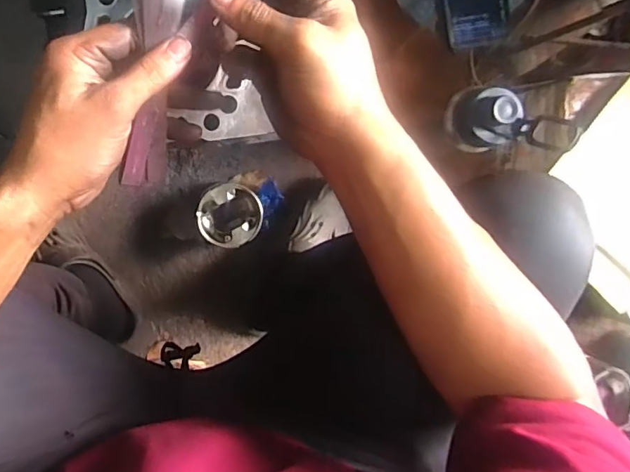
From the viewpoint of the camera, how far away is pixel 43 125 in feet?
0.791

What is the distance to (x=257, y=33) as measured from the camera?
0.891 feet

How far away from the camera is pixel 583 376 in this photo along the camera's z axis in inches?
14.51

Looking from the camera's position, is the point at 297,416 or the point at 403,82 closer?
the point at 297,416

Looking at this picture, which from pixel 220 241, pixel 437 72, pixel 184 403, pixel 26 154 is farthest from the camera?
pixel 437 72

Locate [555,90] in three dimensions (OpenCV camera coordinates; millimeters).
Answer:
(311, -199, 730)

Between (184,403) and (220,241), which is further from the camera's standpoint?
(220,241)

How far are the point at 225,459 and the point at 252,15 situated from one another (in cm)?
29.7

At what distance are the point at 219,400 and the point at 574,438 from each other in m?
0.314

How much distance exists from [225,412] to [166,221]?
33.0cm

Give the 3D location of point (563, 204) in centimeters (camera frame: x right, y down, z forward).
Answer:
(18.0, -2.6, 41.6)

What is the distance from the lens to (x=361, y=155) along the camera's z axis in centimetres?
30.6

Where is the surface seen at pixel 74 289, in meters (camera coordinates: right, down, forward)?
(-0.291, 0.065, 0.570)

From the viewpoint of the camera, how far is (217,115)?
43.6cm

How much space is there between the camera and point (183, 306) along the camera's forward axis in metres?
0.773

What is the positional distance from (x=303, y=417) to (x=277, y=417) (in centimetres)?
2.6

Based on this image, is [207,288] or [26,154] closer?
[26,154]

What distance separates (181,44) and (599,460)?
325 mm

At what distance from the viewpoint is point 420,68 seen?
80.4 centimetres

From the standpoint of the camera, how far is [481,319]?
13.48 inches

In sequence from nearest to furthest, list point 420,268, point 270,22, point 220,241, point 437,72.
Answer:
point 270,22
point 420,268
point 220,241
point 437,72

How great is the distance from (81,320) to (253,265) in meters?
0.281

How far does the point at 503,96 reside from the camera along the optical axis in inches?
22.37
